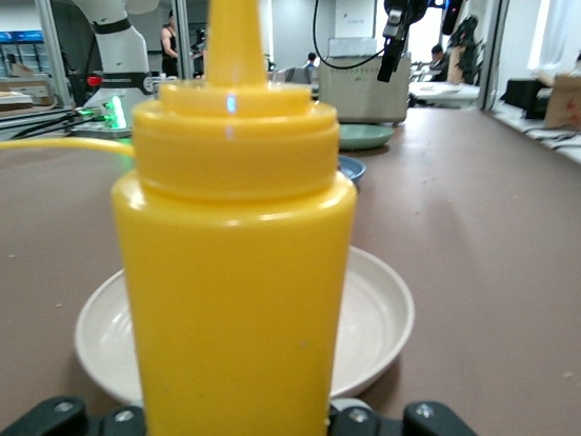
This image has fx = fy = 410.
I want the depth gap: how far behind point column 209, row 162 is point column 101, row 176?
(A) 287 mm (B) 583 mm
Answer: B
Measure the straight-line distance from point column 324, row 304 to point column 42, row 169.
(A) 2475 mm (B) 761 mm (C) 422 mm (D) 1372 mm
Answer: B
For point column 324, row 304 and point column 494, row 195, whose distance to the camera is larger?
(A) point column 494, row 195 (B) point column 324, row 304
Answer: A
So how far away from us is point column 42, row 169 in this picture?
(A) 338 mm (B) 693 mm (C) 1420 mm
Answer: B
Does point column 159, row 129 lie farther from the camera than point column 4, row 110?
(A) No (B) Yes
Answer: A
